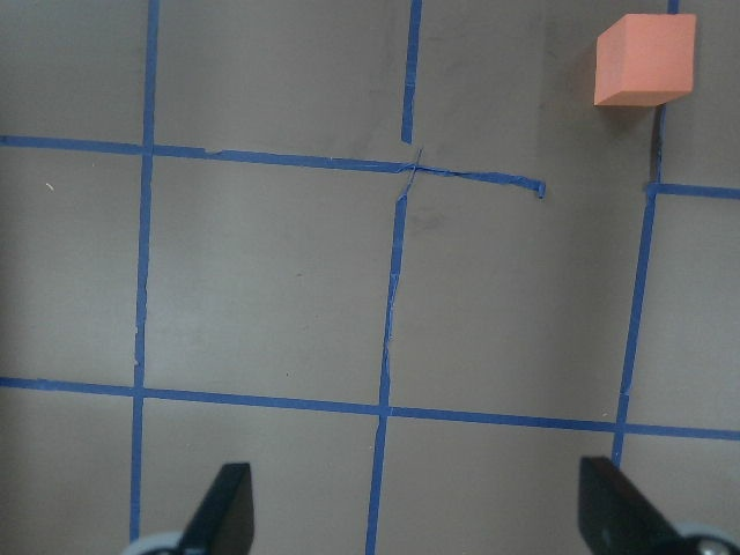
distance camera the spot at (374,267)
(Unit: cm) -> About 52.2 centimetres.
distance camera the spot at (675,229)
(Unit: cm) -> About 51.5 centimetres.
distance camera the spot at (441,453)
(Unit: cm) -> About 54.2 centimetres.
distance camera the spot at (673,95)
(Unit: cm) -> About 45.8 centimetres.
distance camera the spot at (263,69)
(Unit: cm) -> About 50.2 centimetres.
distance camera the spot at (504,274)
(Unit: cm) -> About 52.2 centimetres.
